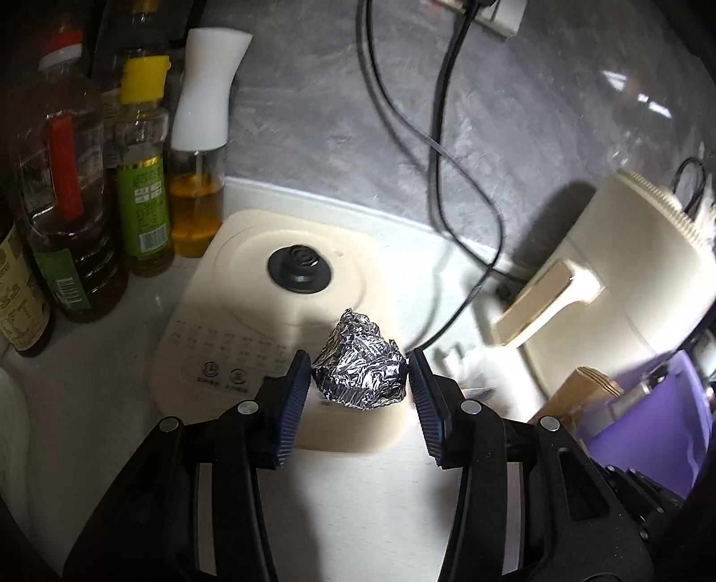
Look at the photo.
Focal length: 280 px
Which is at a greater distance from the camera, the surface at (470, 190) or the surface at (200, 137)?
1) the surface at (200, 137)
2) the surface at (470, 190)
2
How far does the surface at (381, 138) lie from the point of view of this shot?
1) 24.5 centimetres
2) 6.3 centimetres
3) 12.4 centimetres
1
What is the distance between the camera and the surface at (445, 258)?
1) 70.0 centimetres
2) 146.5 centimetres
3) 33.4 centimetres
3
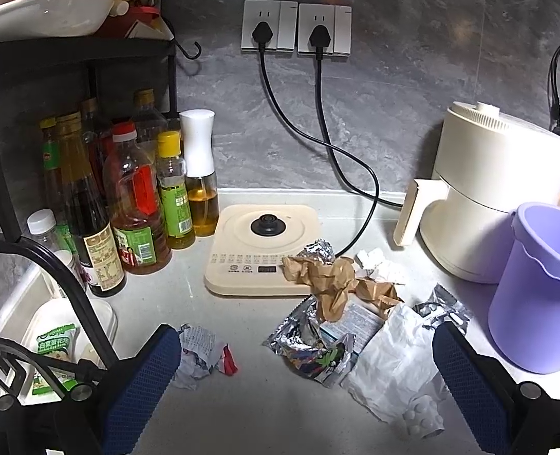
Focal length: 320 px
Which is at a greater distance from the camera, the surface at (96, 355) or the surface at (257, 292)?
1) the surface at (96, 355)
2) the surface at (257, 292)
2
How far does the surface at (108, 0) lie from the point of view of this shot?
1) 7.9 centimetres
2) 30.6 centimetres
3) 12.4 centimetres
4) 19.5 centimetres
4
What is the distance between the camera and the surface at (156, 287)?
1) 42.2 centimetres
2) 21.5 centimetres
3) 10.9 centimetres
1
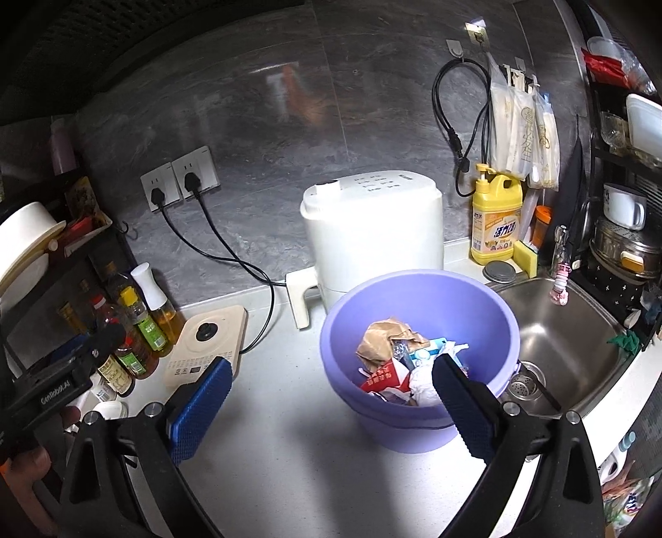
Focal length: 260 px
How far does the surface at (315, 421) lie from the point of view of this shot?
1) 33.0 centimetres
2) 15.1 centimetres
1
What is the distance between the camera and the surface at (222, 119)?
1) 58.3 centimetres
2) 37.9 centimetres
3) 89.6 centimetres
2
